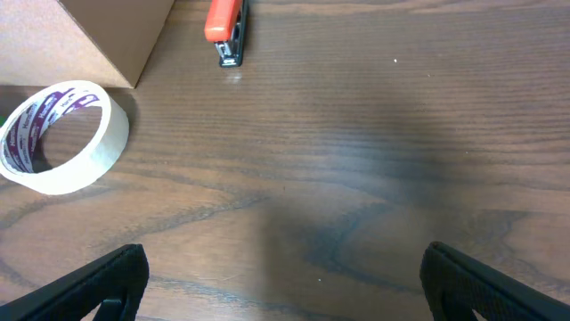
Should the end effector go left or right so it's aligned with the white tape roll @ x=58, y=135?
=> left
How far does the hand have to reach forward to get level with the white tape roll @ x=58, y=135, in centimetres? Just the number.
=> 15.5
